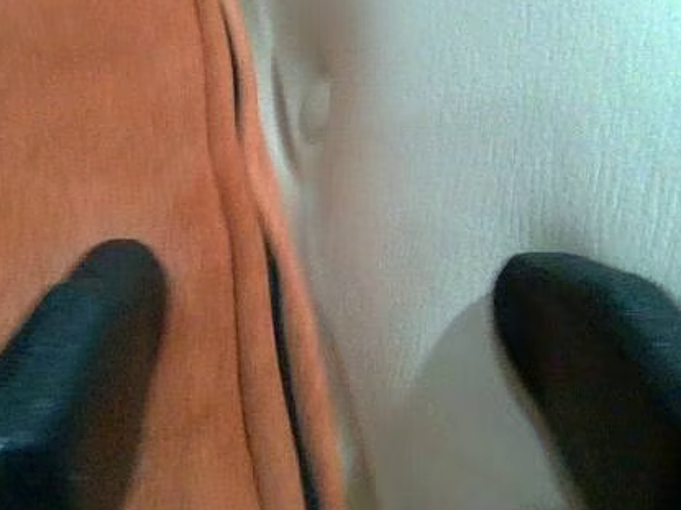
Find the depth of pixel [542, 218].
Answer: approximately 4.2 inches
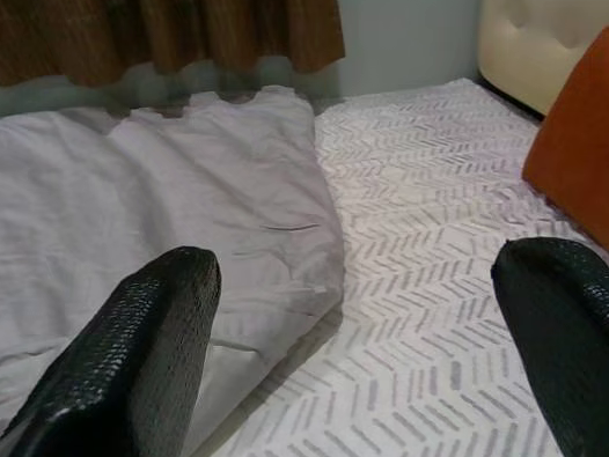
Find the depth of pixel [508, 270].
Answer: approximately 3.7 inches
